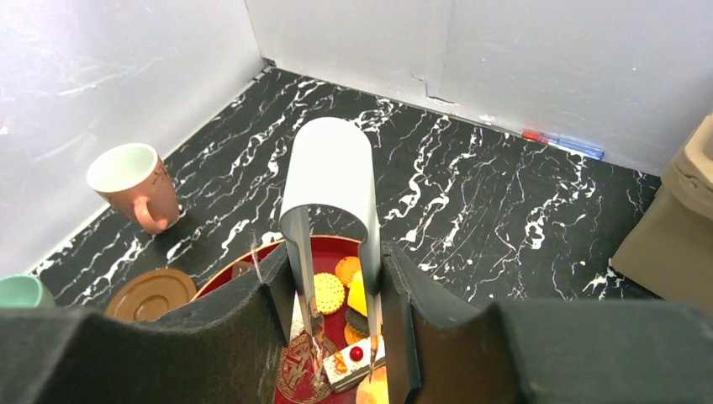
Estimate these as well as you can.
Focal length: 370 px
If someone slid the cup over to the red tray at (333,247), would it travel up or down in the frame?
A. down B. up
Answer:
A. down
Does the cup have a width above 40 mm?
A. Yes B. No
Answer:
A. Yes
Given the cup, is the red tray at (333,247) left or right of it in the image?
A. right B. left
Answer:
A. right
